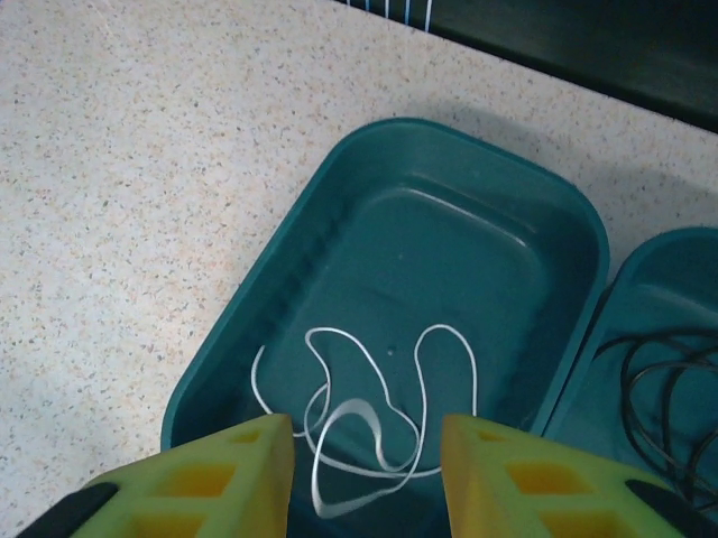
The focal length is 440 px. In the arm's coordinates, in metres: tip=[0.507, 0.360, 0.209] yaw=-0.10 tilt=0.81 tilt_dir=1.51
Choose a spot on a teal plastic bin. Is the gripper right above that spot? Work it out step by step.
Teal plastic bin: pixel (422, 226)
Spot straight below the gripper: (380, 436)
Error right in the picture ≈ 0.032 m
Error up in the picture ≈ 0.134 m
Picture right, in the arm's axes = (cos(yaw), sin(yaw)) = (cos(-0.10), sin(-0.10)) = (0.995, -0.100)
Picture up, in the arm's axes = (-sin(yaw), cos(yaw)) = (0.100, 0.995)
Move = error right × picture right + error up × picture up = 0.032 × (0.995, -0.100) + 0.134 × (0.100, 0.995) = (0.045, 0.130) m
Goal = tip + move = (0.507, 0.360) + (0.045, 0.130) = (0.552, 0.490) m
Distance to move = √(0.045² + 0.130²) = 0.138 m
Lined up (within 0.02 m)? 0.138 ≥ 0.02, so no
